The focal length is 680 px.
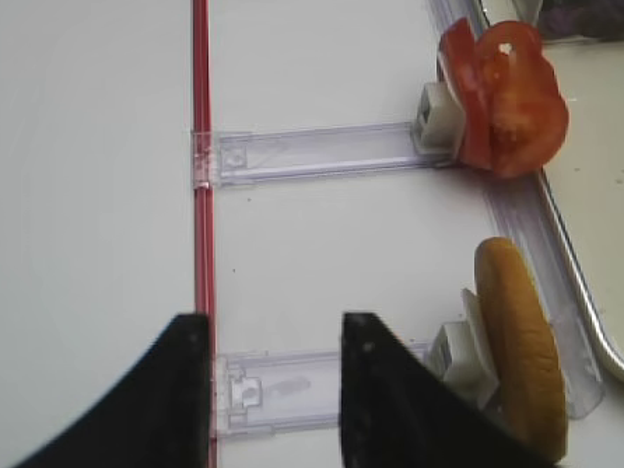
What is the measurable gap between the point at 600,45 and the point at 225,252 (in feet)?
0.797

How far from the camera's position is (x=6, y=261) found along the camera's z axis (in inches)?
13.06

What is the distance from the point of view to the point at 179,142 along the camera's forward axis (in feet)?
1.198

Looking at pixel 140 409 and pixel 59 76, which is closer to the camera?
pixel 140 409

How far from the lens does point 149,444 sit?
75 millimetres

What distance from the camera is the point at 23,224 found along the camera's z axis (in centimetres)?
34.1

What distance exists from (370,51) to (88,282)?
20.5 centimetres

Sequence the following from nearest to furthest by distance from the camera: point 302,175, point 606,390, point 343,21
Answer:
1. point 606,390
2. point 302,175
3. point 343,21

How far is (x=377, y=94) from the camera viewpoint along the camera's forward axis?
1.260 feet

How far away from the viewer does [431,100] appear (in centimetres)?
33.4

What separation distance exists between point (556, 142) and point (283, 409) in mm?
171

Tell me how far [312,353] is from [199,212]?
92 mm

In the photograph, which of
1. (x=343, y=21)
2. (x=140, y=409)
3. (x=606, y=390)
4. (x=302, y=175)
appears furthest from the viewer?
(x=343, y=21)

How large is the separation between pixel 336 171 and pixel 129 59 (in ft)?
0.464

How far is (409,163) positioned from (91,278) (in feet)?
0.562

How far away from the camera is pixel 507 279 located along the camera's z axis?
251mm

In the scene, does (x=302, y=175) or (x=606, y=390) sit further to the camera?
(x=302, y=175)

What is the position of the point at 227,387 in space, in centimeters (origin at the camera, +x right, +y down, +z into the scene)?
(-3.8, 6.8, 30.6)

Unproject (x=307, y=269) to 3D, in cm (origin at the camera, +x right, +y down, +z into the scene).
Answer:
(-0.2, 1.7, 33.3)

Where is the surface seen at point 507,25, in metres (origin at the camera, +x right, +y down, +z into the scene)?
(0.092, -0.098, 0.328)

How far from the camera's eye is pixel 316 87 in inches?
15.15

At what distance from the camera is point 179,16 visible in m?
0.408

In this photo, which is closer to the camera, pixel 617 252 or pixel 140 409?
pixel 140 409
